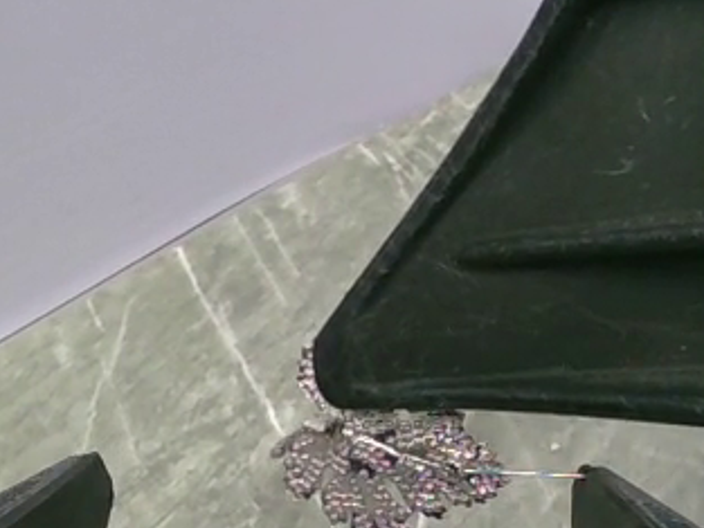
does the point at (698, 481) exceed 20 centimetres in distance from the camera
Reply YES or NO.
YES
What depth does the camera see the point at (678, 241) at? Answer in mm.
112 millimetres
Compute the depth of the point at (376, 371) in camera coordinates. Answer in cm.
14.4 centimetres
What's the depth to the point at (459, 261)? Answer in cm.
13.5 centimetres
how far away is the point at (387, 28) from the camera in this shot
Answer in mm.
631 millimetres
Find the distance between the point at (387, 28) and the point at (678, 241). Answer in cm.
54.2 centimetres
